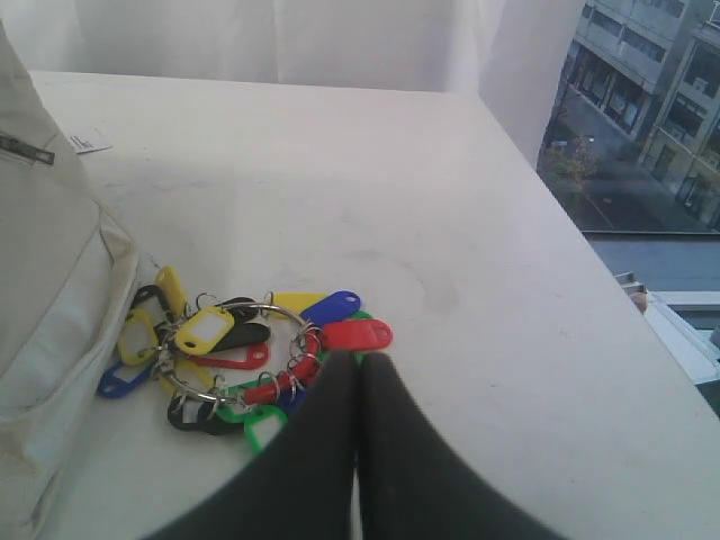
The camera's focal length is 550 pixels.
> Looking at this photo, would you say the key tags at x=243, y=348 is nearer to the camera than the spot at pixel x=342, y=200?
yes
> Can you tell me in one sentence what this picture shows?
A bunch of colourful plastic key tags on a ring lies on a white table, with off-white fabric at the left, a dark gripper shape at the bottom, and a building visible through a window at the upper right.
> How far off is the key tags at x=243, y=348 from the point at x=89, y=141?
about 342 millimeters
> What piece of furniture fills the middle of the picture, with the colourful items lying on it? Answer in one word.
Table
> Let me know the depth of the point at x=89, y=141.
about 560 millimeters
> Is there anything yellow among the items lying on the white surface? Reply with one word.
Yes
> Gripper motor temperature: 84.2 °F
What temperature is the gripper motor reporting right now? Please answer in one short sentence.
The gripper motor is at 84.2 °F.
